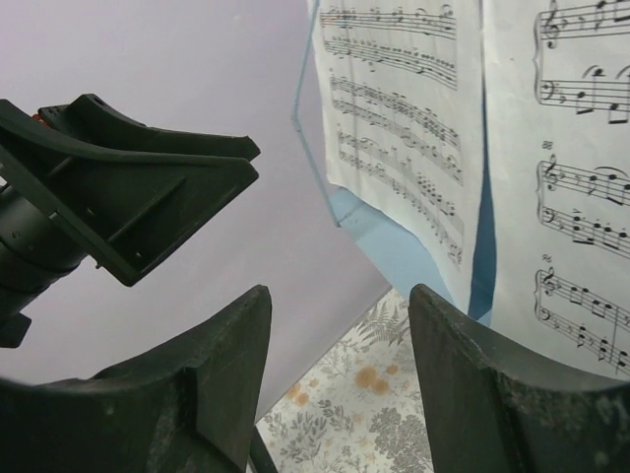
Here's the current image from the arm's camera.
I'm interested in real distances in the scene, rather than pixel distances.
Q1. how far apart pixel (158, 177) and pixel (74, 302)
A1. approx 0.572 m

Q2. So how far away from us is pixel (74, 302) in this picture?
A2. The depth is 0.689 m.

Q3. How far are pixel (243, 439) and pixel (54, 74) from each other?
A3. 0.648 m or so.

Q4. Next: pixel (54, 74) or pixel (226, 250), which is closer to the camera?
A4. That's pixel (54, 74).

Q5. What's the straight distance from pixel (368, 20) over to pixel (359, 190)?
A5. roughly 0.133 m

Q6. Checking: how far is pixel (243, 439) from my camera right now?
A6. Its depth is about 0.110 m.

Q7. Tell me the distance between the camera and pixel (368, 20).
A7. Close to 0.225 m.

